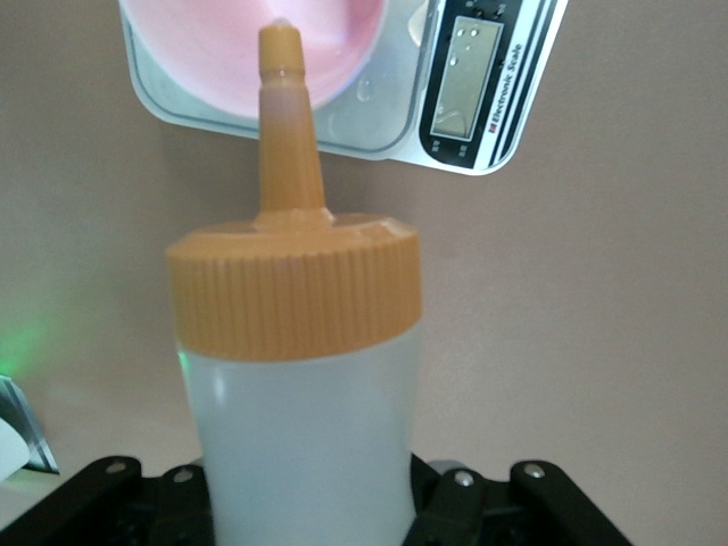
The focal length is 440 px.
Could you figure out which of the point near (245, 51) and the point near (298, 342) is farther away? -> The point near (245, 51)
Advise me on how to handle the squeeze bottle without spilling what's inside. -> Grip it gently around the body and keep it upright, since squeezing could push liquid out of the nozzle.
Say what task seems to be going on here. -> Dispensing from a bottle into a bowl on a scale
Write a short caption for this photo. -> Squeeze bottle held near a kitchen scale
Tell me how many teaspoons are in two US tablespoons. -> Two US tablespoons equal six teaspoons.
